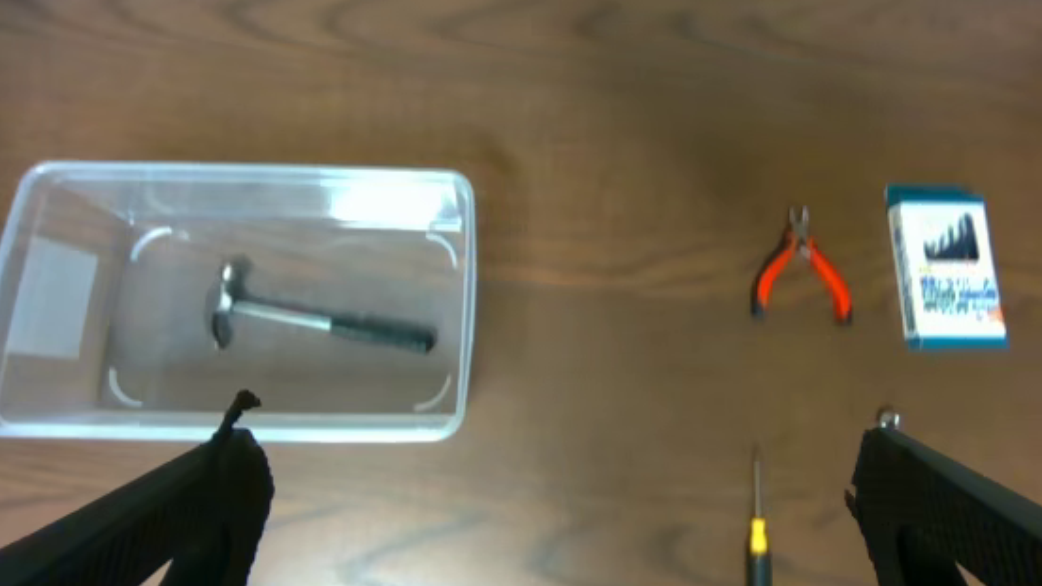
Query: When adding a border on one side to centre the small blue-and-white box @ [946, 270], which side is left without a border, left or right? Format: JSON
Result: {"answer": "left"}
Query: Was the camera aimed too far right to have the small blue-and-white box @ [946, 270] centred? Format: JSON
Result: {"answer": "no"}
